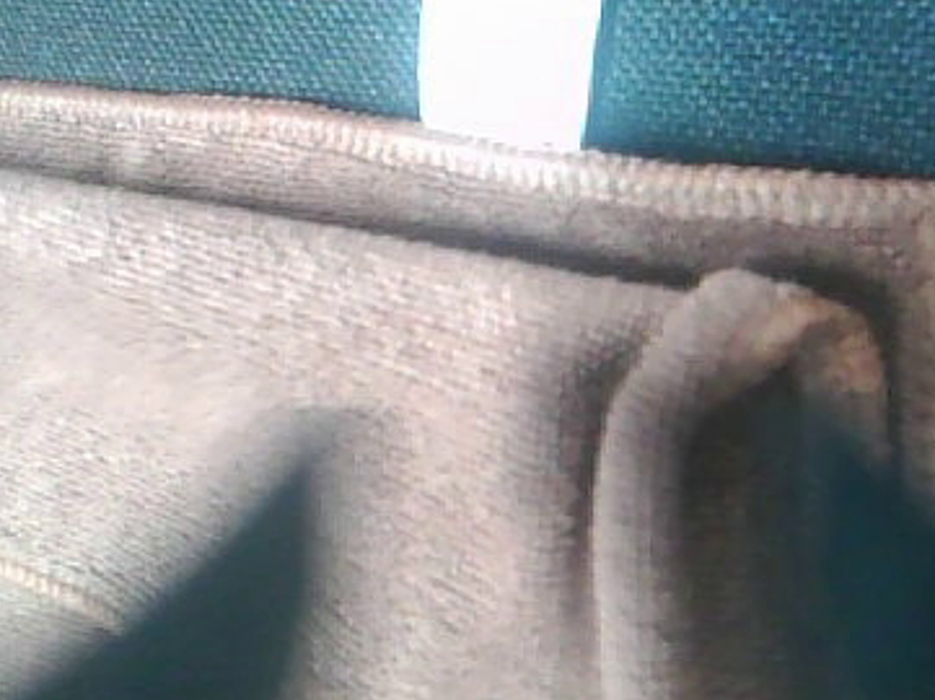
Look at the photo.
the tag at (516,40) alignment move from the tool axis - 0.4 cm to the left, 2.9 cm up
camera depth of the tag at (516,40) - 16.1 cm
